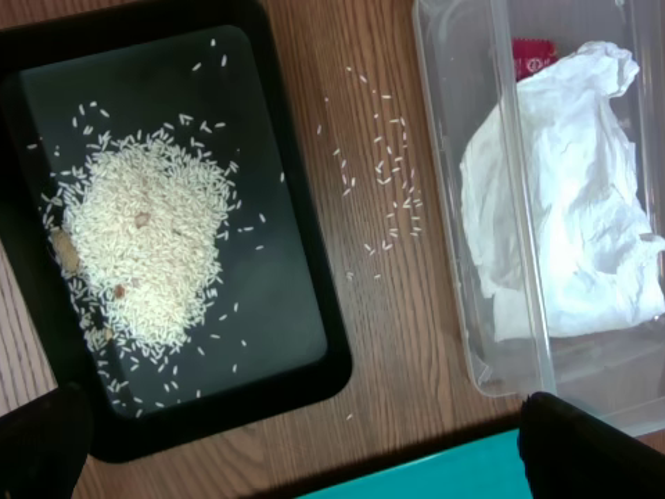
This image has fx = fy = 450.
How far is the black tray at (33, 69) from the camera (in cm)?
30.4
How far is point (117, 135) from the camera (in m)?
0.30
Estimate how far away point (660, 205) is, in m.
0.37
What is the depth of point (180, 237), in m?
0.31
